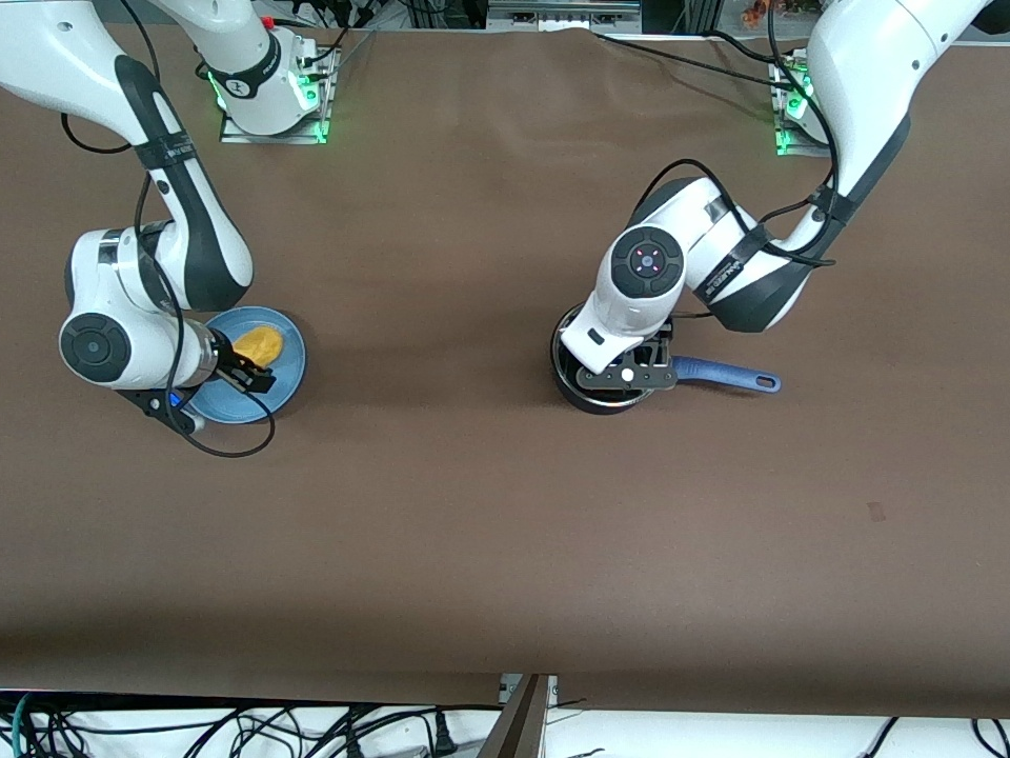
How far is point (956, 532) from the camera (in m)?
1.031
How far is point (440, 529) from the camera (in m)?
1.033
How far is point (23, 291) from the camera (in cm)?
116.1
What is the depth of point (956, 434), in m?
1.083
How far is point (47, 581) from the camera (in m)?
1.006
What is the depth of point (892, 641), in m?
0.983
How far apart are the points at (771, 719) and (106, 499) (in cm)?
103.0
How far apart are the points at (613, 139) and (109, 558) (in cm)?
106.8
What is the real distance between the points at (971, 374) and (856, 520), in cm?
32.2
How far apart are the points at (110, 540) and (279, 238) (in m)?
0.546
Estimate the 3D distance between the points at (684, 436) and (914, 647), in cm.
43.9
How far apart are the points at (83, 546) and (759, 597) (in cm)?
100.3
